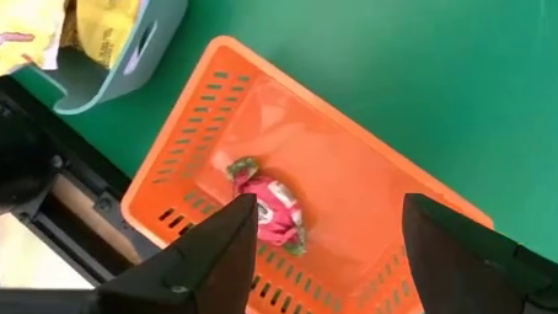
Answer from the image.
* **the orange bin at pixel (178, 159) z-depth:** 23 centimetres.
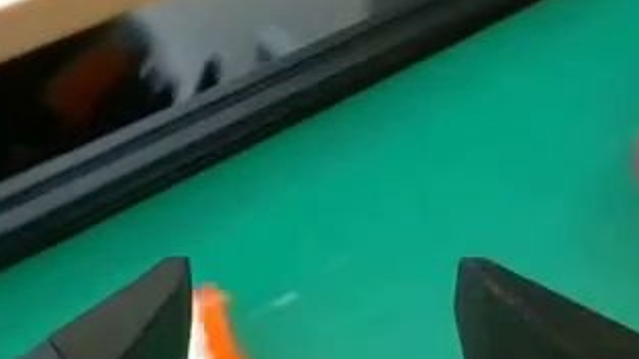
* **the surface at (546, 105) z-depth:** 29 centimetres.
